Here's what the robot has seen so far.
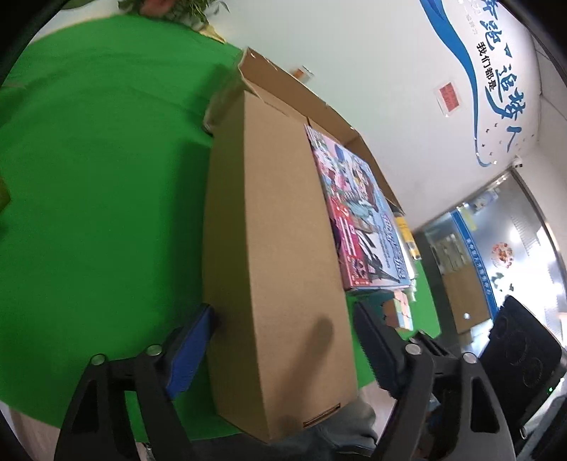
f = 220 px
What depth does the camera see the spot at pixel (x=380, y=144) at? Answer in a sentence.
The spot at pixel (x=380, y=144) is at a depth of 1.38 m.
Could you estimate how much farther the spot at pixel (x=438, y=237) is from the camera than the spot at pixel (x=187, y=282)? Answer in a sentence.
Seen from the camera, the spot at pixel (x=438, y=237) lies further off than the spot at pixel (x=187, y=282) by about 2.24 m.
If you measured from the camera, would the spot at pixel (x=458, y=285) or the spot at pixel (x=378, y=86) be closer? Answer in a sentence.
Between the spot at pixel (x=458, y=285) and the spot at pixel (x=378, y=86), the lens is nearest to the spot at pixel (x=378, y=86).
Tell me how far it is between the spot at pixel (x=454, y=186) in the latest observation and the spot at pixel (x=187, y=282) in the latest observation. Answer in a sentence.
The direct distance between the spot at pixel (x=454, y=186) in the latest observation and the spot at pixel (x=187, y=282) in the latest observation works out to 2.77 m.
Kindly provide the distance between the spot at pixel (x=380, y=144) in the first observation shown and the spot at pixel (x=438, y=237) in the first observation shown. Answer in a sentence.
The spot at pixel (x=380, y=144) in the first observation shown and the spot at pixel (x=438, y=237) in the first observation shown are 1.78 m apart.
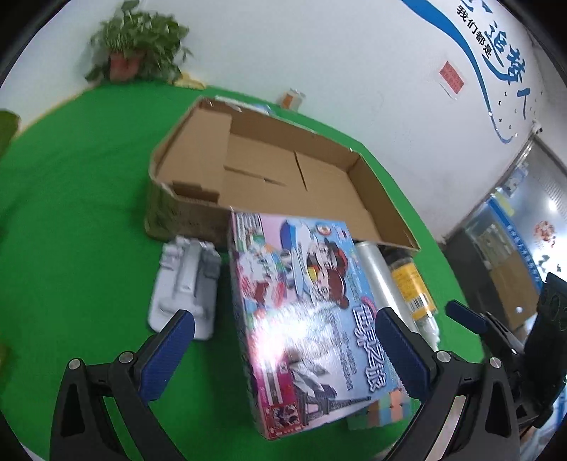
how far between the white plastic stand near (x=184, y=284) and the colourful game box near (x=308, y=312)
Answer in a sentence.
The estimated distance from the colourful game box near (x=308, y=312) to the white plastic stand near (x=184, y=284) is 0.12 m.
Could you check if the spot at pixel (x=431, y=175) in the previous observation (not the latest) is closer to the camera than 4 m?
yep
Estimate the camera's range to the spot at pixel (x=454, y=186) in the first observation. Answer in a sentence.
The picture puts the spot at pixel (x=454, y=186) in the first observation at a depth of 1.89 m.
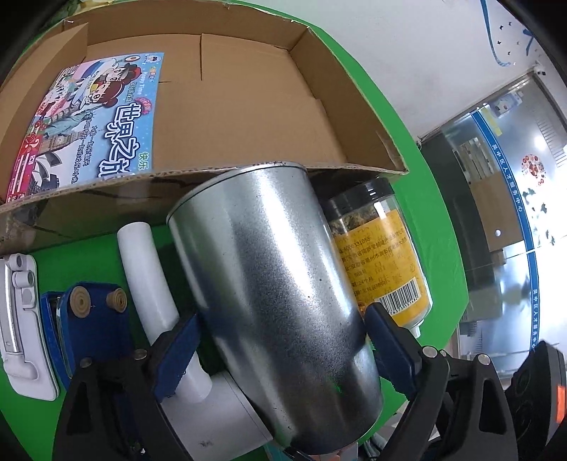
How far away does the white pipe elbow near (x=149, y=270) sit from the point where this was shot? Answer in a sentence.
From the lens, the white pipe elbow near (x=149, y=270) is about 0.10 m away.
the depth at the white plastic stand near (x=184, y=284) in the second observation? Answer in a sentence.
The distance from the camera to the white plastic stand near (x=184, y=284) in the second observation is 0.20 m.
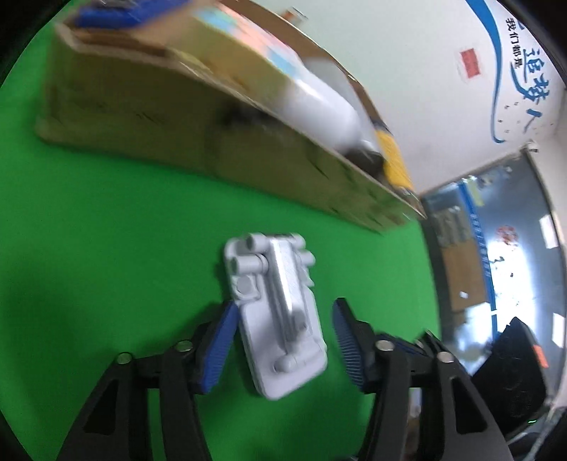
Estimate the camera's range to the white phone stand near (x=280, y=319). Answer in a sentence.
The picture puts the white phone stand near (x=280, y=319) at a depth of 0.12 m.
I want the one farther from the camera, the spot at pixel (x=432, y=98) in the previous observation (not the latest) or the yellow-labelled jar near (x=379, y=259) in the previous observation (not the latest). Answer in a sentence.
Out of the spot at pixel (x=432, y=98) in the previous observation (not the latest) and the yellow-labelled jar near (x=379, y=259) in the previous observation (not the latest), the one further from the camera is the spot at pixel (x=432, y=98) in the previous observation (not the latest).
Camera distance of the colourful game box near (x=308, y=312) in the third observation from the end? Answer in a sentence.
The colourful game box near (x=308, y=312) in the third observation from the end lies at roughly 0.18 m from the camera.
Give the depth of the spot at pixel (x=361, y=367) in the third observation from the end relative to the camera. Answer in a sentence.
The estimated depth of the spot at pixel (x=361, y=367) in the third observation from the end from the camera is 0.16 m.
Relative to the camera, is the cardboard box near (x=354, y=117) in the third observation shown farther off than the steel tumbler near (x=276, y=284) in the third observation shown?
yep
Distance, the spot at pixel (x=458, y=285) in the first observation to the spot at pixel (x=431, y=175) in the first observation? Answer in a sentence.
From the spot at pixel (x=458, y=285) in the first observation to the spot at pixel (x=431, y=175) in the first observation it is 1.40 m.
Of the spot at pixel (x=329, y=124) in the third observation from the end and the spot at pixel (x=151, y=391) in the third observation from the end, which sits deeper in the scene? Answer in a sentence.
As for the spot at pixel (x=329, y=124) in the third observation from the end and the spot at pixel (x=151, y=391) in the third observation from the end, the farther away is the spot at pixel (x=329, y=124) in the third observation from the end.
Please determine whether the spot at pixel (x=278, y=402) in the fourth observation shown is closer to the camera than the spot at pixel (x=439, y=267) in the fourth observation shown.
yep
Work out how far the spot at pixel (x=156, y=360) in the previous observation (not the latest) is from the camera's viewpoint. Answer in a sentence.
The camera is separated from the spot at pixel (x=156, y=360) in the previous observation (not the latest) by 0.06 m.
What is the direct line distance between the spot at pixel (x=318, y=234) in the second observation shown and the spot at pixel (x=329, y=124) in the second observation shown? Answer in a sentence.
The distance from the spot at pixel (x=318, y=234) in the second observation shown to the spot at pixel (x=329, y=124) in the second observation shown is 1.02 m.
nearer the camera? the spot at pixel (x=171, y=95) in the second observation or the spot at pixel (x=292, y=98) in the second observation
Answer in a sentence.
Comparing how far the spot at pixel (x=171, y=95) in the second observation and the spot at pixel (x=292, y=98) in the second observation are from the camera, the nearer is the spot at pixel (x=171, y=95) in the second observation.
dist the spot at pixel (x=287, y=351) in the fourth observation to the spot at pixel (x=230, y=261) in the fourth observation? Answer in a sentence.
Measured in 3D, the distance from the spot at pixel (x=287, y=351) in the fourth observation to the spot at pixel (x=230, y=261) in the fourth observation is 0.06 m.
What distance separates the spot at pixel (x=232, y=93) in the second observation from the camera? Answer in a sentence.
The distance from the camera to the spot at pixel (x=232, y=93) in the second observation is 0.76 m.
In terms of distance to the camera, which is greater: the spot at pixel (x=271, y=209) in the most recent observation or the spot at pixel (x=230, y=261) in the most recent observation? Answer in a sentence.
Comparing how far the spot at pixel (x=271, y=209) in the most recent observation and the spot at pixel (x=230, y=261) in the most recent observation are from the camera, the farther is the spot at pixel (x=271, y=209) in the most recent observation.
